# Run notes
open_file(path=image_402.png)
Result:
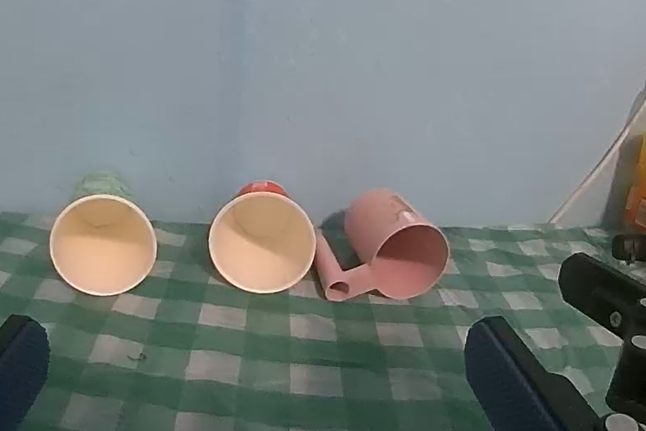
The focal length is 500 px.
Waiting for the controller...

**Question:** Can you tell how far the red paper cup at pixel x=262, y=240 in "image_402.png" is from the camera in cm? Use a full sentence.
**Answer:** The photo places the red paper cup at pixel x=262, y=240 in "image_402.png" at a depth of 44.0 centimetres.

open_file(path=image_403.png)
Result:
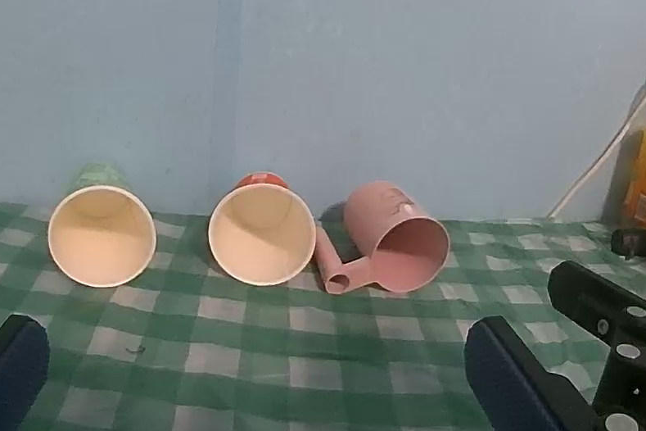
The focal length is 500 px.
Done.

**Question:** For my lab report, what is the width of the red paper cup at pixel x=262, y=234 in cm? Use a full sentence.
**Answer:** To grasp the red paper cup at pixel x=262, y=234, the gripper must open about 9.0 centimetres.

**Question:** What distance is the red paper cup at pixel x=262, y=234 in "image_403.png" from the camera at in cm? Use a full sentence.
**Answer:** The red paper cup at pixel x=262, y=234 in "image_403.png" has a depth from the camera of 43.9 centimetres.

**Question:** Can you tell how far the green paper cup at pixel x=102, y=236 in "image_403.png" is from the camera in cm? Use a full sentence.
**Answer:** The camera is separated from the green paper cup at pixel x=102, y=236 in "image_403.png" by 42.2 centimetres.

